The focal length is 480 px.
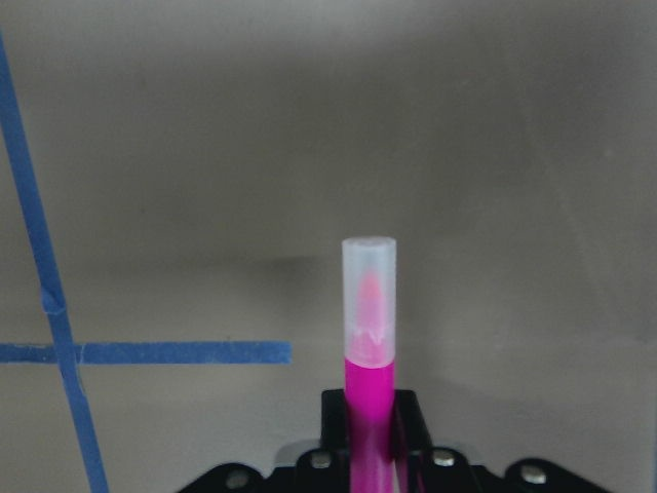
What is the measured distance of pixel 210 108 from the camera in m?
0.174

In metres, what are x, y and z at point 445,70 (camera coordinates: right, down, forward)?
(0.038, -0.059, 0.157)

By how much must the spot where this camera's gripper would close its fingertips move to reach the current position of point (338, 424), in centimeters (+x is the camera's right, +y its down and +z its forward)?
(-1.0, -0.9, -2.8)

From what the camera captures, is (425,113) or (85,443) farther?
(85,443)

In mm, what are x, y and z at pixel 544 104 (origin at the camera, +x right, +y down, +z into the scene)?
(69, -47, 155)

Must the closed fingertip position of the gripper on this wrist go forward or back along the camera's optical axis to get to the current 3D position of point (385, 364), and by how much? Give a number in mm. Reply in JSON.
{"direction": "back", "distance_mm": 18}

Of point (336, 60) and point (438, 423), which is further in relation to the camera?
point (438, 423)

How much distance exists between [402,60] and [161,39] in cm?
8.7

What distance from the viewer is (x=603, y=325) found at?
6.59 inches

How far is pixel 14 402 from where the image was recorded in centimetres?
22.2

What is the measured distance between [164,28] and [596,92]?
148 mm

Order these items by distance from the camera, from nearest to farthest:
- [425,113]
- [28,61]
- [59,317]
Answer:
[425,113] < [28,61] < [59,317]

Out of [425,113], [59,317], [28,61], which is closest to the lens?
[425,113]

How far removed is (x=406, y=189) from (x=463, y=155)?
22mm

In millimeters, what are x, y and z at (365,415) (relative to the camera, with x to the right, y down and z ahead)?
(10, 48, 138)

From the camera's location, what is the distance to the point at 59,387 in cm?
21.5

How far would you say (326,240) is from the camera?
0.583 ft

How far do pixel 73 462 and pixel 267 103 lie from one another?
0.191 m

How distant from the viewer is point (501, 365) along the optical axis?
0.177m

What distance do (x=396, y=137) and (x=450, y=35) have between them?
0.036 metres

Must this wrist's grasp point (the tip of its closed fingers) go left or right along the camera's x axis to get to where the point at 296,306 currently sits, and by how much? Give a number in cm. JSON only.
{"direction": "left", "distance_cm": 2.6}

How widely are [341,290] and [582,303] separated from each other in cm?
8.6

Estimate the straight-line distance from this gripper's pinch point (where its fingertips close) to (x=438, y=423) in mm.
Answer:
42

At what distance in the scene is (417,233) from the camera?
17.1 cm

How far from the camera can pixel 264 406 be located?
0.199m

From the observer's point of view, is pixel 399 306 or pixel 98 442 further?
pixel 98 442

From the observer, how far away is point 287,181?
175mm
